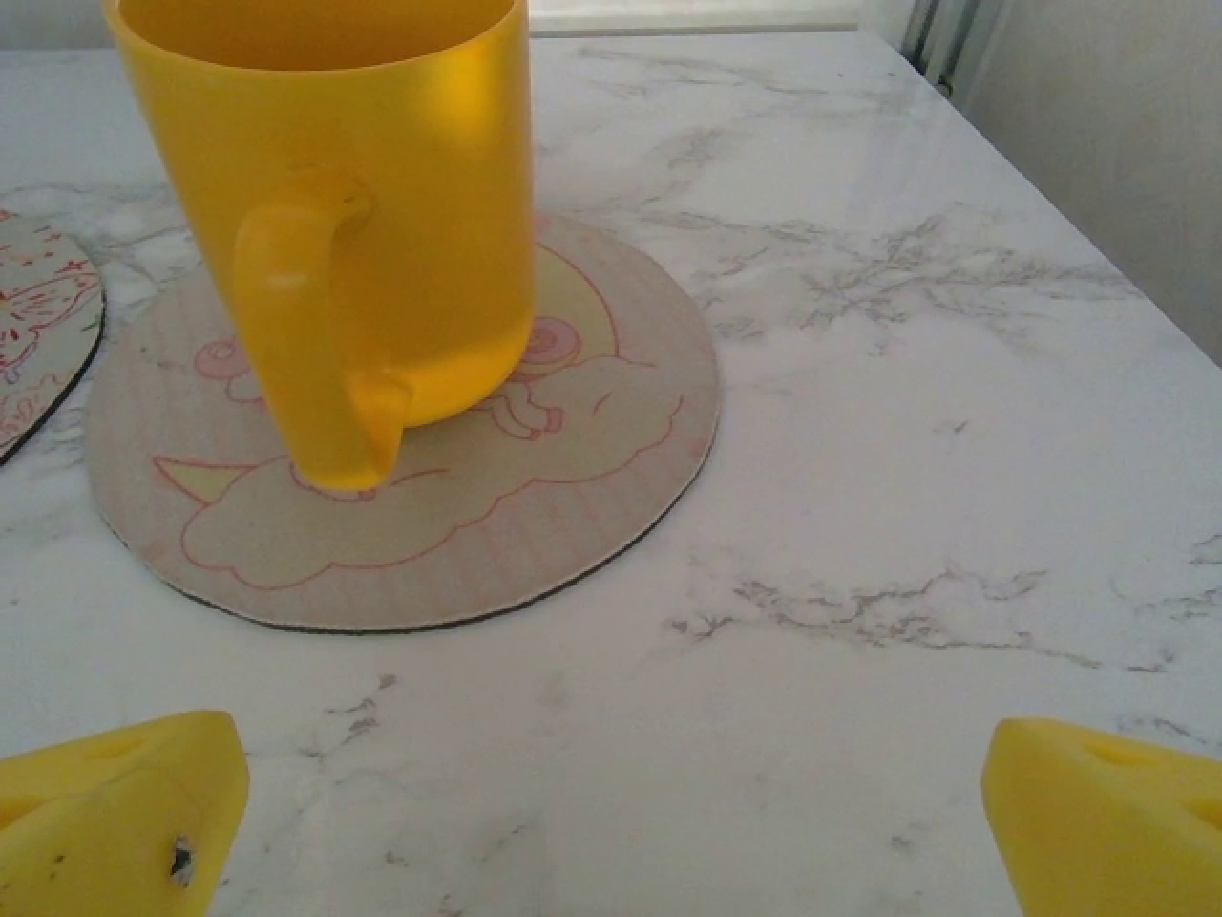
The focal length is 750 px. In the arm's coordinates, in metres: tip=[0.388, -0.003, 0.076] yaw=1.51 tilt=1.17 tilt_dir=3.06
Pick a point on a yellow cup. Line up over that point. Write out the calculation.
Yellow cup: at (344, 172)
Going straight down, the gripper lands at: (602, 884)
Error right in the image: about -0.050 m
Error up in the image: about 0.093 m
Image right, in the arm's axes = (cos(yaw), sin(yaw)) = (cos(1.51), sin(1.51)) = (0.061, 0.998)
Image up, in the arm's axes = (-sin(yaw), cos(yaw)) = (-0.998, 0.061)
Move = error right * image right + error up * image up = -0.050 * (0.061, 0.998) + 0.093 * (-0.998, 0.061) = (-0.096, -0.044) m
Goal = tip + move = (0.388, -0.003) + (-0.096, -0.044) = (0.292, -0.047) m
Length of the move = sqrt((-0.096)^2 + (-0.044)^2) = 0.106 m
Lined up already (within 0.02 m)? 0.106 >= 0.02, so no
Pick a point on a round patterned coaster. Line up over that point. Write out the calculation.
Round patterned coaster: at (575, 440)
Going straight down, the gripper lands at: (602, 884)
Error right in the image: about -0.009 m
Error up in the image: about 0.109 m
Image right, in the arm's axes = (cos(yaw), sin(yaw)) = (cos(1.51), sin(1.51)) = (0.061, 0.998)
Image up, in the arm's axes = (-sin(yaw), cos(yaw)) = (-0.998, 0.061)
Move = error right * image right + error up * image up = -0.009 * (0.061, 0.998) + 0.109 * (-0.998, 0.061) = (-0.109, -0.002) m
Goal = tip + move = (0.388, -0.003) + (-0.109, -0.002) = (0.279, -0.005) m
Length of the move = sqrt((-0.109)^2 + (-0.002)^2) = 0.109 m
Lined up already (within 0.02 m)? 0.109 >= 0.02, so no
